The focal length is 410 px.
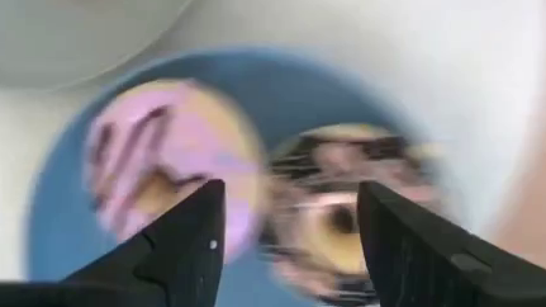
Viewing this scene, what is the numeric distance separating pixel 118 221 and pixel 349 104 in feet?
0.364

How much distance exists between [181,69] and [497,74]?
0.148 meters

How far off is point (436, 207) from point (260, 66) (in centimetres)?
9.5

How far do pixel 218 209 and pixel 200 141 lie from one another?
0.070 metres

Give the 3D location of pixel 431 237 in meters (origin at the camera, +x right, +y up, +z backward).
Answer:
(0.028, -0.015, -0.074)

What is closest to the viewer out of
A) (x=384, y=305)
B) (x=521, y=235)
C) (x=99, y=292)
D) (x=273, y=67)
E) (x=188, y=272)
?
(x=99, y=292)

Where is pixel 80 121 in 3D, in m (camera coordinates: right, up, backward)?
(-0.089, 0.015, -0.185)

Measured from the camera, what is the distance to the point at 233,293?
20.6 centimetres

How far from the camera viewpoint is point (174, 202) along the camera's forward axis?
0.165 metres

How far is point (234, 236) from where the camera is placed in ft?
0.531

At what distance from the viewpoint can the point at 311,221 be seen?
0.173 meters

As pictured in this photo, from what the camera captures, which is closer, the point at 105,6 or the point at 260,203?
the point at 260,203

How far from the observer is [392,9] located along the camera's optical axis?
19.3cm

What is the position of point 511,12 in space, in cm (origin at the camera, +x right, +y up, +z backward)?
(11.1, 6.6, -19.2)

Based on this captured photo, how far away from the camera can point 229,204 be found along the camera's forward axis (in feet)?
0.522

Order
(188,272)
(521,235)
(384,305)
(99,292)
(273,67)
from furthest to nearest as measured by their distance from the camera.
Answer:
1. (521,235)
2. (273,67)
3. (384,305)
4. (188,272)
5. (99,292)

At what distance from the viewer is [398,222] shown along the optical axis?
8.5 cm

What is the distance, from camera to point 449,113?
20.1 cm

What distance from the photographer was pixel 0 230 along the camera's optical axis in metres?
0.220

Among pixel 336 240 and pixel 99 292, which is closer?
pixel 99 292

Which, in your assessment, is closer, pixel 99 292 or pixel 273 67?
pixel 99 292

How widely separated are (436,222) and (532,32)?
161 millimetres

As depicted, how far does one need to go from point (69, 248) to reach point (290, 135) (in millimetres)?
120
